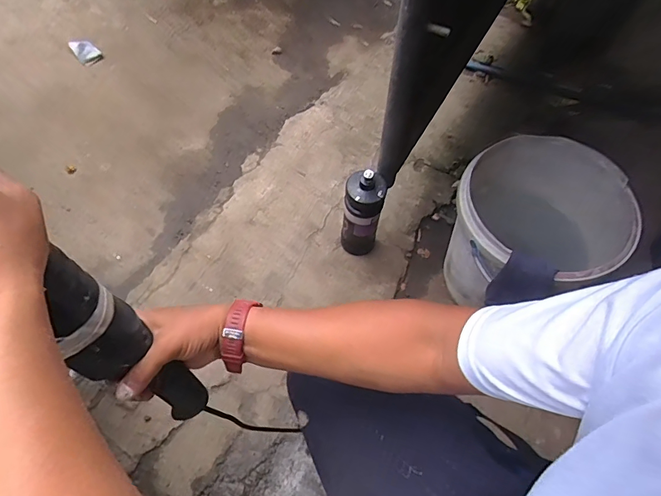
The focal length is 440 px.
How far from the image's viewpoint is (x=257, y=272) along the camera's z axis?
1.005 m

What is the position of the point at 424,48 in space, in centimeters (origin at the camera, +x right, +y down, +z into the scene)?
(13.7, -29.2, 63.8)

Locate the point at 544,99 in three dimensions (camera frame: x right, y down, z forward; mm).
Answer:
(621, -432, 1265)

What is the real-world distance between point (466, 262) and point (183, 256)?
633 mm

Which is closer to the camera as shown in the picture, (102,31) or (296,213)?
(296,213)

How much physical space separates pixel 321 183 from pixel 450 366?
0.775 metres

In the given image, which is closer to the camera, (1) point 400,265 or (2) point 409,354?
(2) point 409,354

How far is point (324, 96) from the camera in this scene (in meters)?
1.275

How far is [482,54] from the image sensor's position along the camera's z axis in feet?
4.437

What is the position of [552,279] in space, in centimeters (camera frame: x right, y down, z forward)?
(34.8, 5.0, 68.2)

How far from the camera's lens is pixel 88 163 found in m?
1.153

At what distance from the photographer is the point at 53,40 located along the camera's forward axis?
1.379 meters

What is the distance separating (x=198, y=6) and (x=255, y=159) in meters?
0.695

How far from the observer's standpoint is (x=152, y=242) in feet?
3.452

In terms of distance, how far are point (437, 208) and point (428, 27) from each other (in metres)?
0.561

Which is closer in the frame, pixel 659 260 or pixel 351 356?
pixel 351 356

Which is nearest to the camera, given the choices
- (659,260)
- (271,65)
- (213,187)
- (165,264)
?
(659,260)

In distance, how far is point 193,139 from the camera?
1.205 metres

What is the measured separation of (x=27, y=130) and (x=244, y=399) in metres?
0.975

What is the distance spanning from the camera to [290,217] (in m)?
1.077

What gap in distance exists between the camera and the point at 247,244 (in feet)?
3.399

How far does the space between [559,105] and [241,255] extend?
0.998m

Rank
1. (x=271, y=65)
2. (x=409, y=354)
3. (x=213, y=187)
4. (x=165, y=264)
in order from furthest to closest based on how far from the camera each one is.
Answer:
(x=271, y=65) → (x=213, y=187) → (x=165, y=264) → (x=409, y=354)
